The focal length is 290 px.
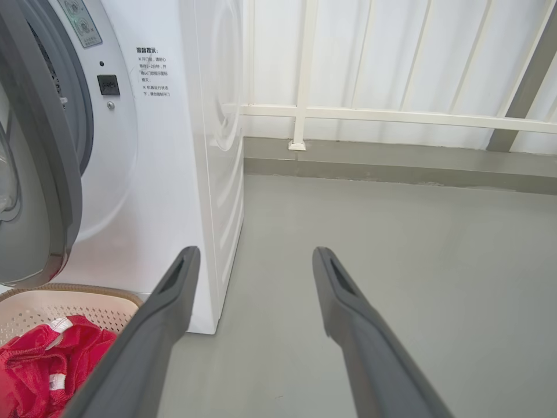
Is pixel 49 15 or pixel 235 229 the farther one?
pixel 235 229

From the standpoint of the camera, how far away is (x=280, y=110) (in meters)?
1.28

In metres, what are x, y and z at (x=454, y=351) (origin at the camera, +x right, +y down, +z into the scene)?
(0.362, 0.295, 0.593)

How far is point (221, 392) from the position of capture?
477mm

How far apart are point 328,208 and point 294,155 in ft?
1.10

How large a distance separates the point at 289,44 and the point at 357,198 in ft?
2.23

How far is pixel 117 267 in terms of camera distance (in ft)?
1.48

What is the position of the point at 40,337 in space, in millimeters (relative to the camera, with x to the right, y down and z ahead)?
(-353, 190, 362)

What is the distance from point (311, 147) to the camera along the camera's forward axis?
1377 mm

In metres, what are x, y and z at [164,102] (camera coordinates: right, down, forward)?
(-0.130, -0.121, 0.319)

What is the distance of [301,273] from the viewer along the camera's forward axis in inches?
30.34

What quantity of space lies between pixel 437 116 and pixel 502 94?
0.25 m

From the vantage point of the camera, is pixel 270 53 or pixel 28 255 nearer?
pixel 28 255

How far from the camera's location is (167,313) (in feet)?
0.24

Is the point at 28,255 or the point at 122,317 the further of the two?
the point at 122,317

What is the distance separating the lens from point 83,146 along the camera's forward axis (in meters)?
0.36

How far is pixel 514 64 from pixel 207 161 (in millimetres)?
1337

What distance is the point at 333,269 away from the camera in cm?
9.8

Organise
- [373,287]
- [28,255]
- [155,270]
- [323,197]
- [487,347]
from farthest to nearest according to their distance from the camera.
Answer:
[323,197], [373,287], [487,347], [155,270], [28,255]

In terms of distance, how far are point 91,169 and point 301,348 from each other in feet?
1.66

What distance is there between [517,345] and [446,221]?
0.50 metres

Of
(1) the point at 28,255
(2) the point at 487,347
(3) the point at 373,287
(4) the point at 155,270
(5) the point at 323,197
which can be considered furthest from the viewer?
(5) the point at 323,197

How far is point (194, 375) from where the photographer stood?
19.64 inches
